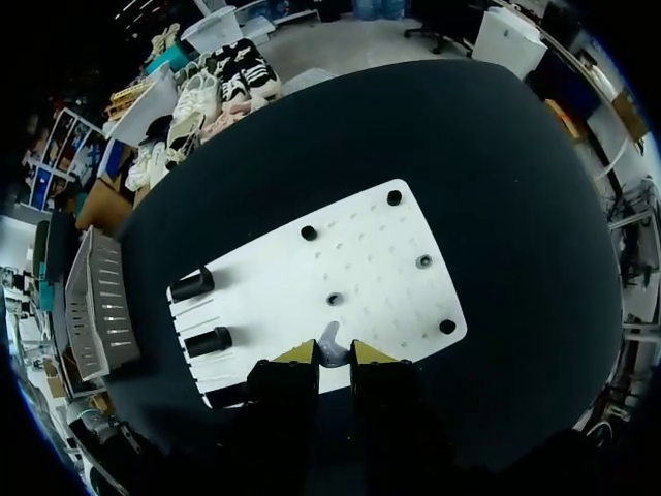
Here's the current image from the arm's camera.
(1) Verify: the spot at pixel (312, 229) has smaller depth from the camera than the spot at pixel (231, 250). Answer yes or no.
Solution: Yes.
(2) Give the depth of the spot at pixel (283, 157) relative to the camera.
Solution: 216 millimeters.
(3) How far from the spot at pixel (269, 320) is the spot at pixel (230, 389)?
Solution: 84 millimeters.
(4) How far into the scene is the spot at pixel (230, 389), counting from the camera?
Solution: 168 millimeters.
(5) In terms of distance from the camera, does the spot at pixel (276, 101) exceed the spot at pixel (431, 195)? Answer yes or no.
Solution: Yes.
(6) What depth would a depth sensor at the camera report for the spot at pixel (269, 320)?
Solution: 189 millimeters.
